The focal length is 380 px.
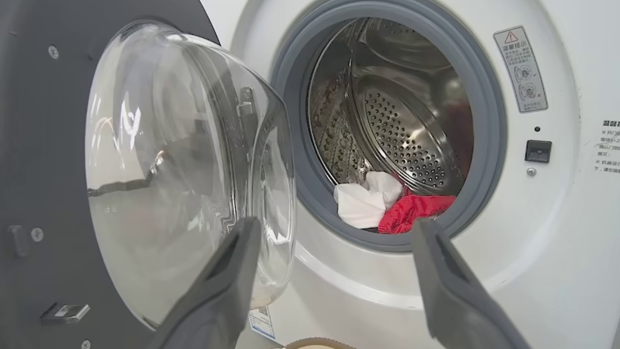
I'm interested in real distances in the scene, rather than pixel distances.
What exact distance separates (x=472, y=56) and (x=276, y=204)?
0.786 ft

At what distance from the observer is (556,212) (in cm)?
35.4

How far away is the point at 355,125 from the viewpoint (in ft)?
2.686

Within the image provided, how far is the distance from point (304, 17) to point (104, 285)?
360 mm

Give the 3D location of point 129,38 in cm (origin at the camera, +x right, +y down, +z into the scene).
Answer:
(-12.7, -9.6, 26.9)

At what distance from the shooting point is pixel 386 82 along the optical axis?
2.582 feet

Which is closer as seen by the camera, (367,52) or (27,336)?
(27,336)

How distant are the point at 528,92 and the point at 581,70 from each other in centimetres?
4.9

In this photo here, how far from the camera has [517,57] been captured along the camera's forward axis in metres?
0.334

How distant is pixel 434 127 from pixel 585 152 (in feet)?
1.464

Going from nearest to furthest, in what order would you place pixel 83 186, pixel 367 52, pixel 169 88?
pixel 83 186, pixel 169 88, pixel 367 52

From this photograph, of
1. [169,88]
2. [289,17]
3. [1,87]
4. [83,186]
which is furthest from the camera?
[289,17]

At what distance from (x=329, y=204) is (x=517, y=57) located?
31.6cm

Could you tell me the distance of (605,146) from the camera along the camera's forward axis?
0.992 ft

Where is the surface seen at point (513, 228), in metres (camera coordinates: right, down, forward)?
(0.213, 0.057, 0.392)

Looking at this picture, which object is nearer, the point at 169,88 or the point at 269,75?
the point at 169,88

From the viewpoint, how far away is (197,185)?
299 mm

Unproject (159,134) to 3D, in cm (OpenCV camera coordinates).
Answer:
(-10.5, -2.9, 27.1)

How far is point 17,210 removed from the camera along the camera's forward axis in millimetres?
178

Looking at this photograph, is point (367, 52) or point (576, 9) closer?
point (576, 9)

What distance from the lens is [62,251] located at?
20.3 cm

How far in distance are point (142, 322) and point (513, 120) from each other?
355mm

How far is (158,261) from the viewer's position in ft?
0.884
